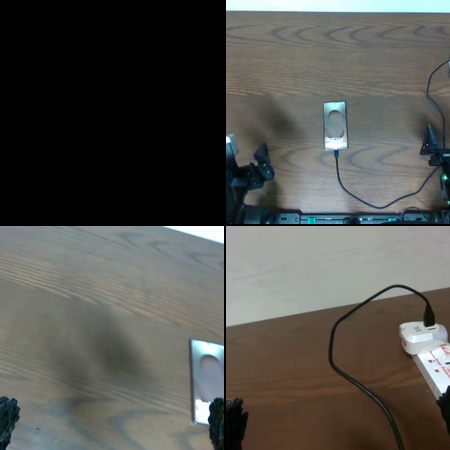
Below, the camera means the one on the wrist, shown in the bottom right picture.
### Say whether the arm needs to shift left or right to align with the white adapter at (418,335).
right

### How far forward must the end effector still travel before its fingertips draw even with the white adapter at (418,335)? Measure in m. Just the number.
0.227

